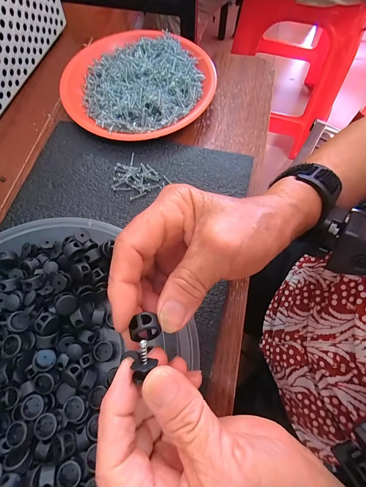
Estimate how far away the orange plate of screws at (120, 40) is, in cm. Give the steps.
Edges: (59, 85), (216, 85)
Actual size ~ 20.7 cm
Apparent size = 216 - 59 = 157 px
Focal length ~ 260 px
Distance = focal length * actual size / apparent size = 260 * 20.7 / 157 = 34.3 cm
